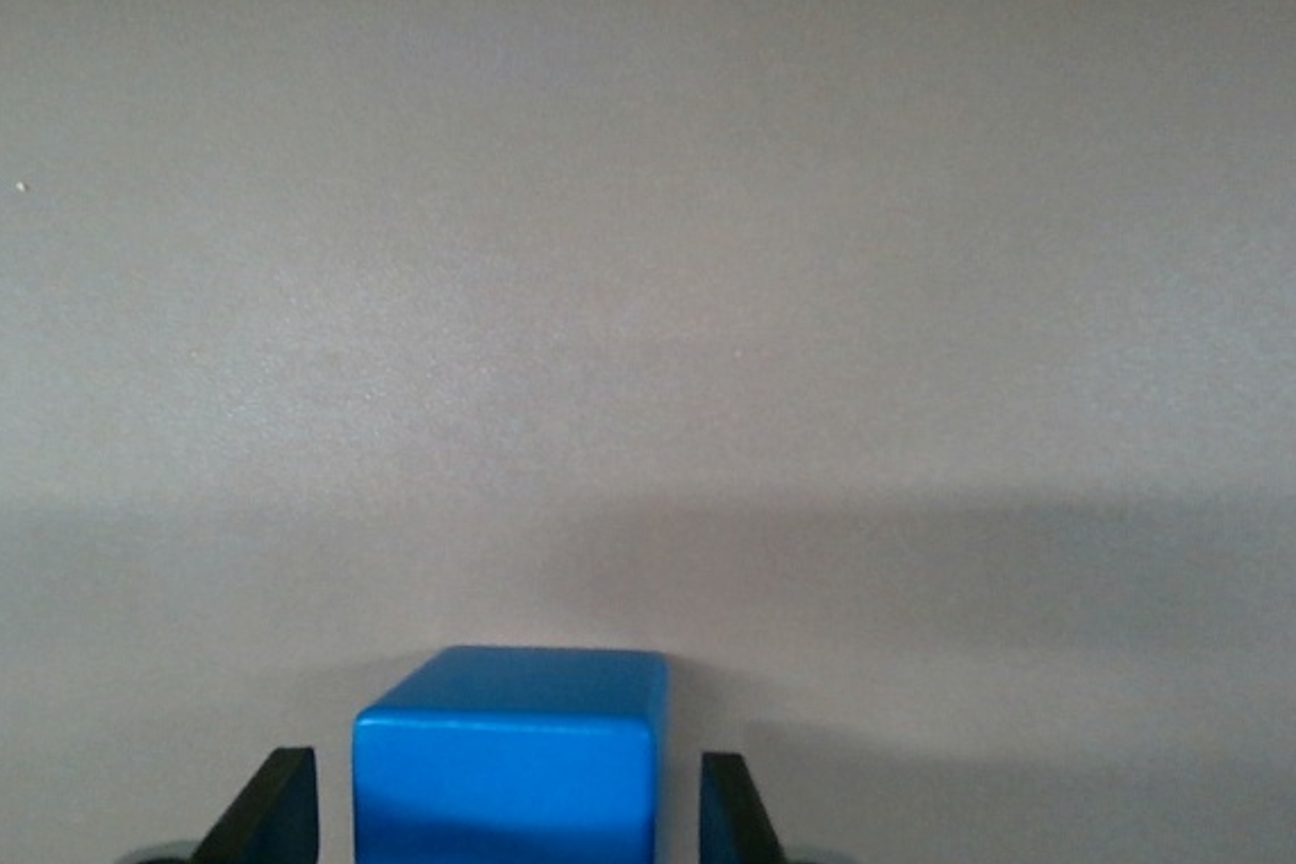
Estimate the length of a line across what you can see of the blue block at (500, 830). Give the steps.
True size ~ 4.8 cm
Opposite edges: (353, 826), (655, 835)
Apparent size = sqrt((655 - 353)**2 + (835 - 826)**2) = 302 px
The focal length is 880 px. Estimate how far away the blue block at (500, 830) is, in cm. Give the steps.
Distance = focal length * true size / apparent size = 880 * 4.8 / 302 = 14.0 cm
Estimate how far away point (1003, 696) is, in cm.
17.4
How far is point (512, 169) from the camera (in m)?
0.185
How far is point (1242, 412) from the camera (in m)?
0.167
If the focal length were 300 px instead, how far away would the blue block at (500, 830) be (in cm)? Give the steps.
Distance = focal length * true size / apparent size = 300 * 4.8 / 302 = 4.8 cm
